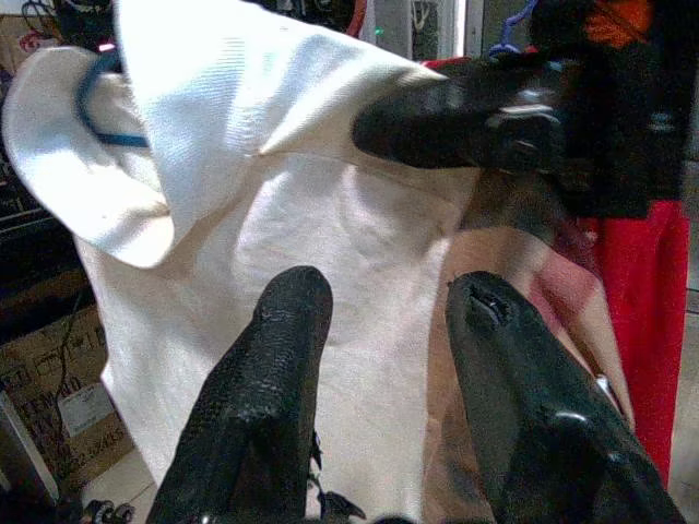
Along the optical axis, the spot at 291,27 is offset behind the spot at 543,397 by nine centimetres.
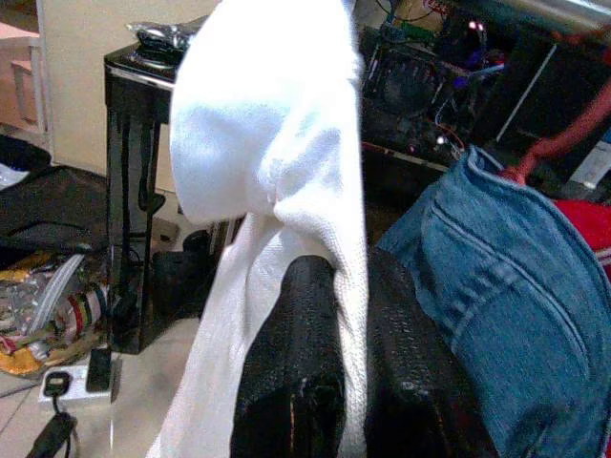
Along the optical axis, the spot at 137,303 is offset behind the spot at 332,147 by eighty-three centimetres.
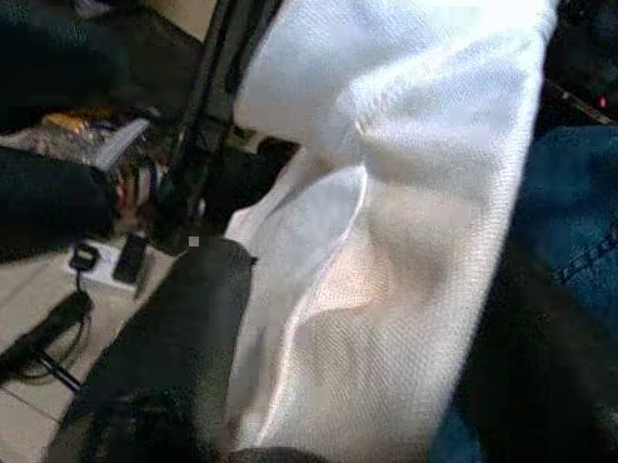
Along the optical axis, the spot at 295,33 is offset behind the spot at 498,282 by five centimetres.
